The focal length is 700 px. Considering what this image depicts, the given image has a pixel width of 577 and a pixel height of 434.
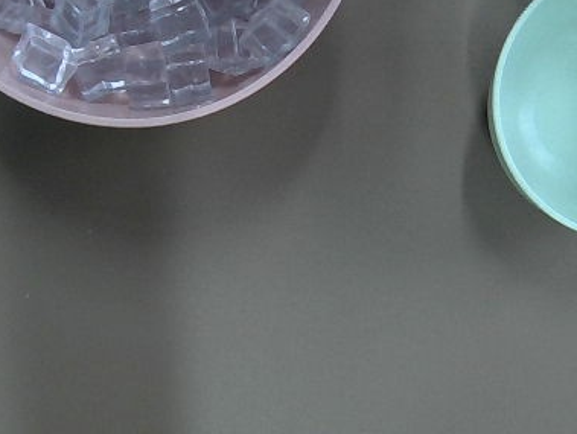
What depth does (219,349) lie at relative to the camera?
15.43 inches

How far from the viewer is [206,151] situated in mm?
391

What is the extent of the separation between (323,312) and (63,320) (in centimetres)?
14.6

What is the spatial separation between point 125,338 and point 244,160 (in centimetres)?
12.0

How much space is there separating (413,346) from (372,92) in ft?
0.473

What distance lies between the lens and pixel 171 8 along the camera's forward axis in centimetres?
33.3

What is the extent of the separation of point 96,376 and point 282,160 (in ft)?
0.524

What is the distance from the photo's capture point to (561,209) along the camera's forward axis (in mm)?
356

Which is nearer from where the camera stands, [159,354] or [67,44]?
[67,44]

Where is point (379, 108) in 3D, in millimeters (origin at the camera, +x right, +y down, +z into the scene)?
(51, -60, 396)

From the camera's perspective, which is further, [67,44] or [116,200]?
[116,200]

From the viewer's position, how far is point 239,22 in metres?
0.335

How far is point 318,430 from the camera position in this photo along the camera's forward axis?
39.4 centimetres

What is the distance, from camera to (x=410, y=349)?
1.301 ft

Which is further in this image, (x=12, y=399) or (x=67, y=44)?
(x=12, y=399)

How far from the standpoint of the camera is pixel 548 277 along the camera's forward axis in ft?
1.313

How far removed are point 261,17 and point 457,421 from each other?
24.4 centimetres

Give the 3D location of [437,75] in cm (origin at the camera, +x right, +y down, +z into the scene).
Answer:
(8.3, -7.9, 39.7)

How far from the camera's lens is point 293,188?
1.292 feet

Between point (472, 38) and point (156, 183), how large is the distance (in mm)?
194

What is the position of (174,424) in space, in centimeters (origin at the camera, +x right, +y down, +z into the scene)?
(-6.4, 11.7, 39.1)
